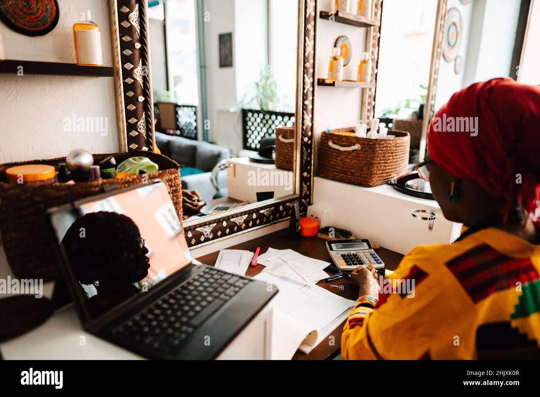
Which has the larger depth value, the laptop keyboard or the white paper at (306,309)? The white paper
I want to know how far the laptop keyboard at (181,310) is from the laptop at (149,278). 11.5 cm
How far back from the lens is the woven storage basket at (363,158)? 128.7 cm
